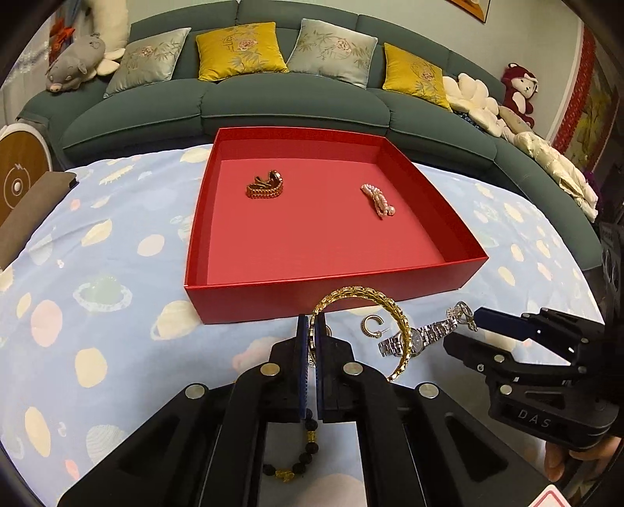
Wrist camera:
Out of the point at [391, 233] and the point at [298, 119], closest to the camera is the point at [391, 233].
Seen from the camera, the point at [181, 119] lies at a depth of 0.64 m.
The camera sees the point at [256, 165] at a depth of 0.29 m.
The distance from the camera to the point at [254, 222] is 0.23 m.
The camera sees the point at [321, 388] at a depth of 0.07 m.
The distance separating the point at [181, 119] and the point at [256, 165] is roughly 0.64 m.
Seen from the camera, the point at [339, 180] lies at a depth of 0.30 m.
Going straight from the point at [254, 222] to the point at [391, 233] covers 0.14 m.
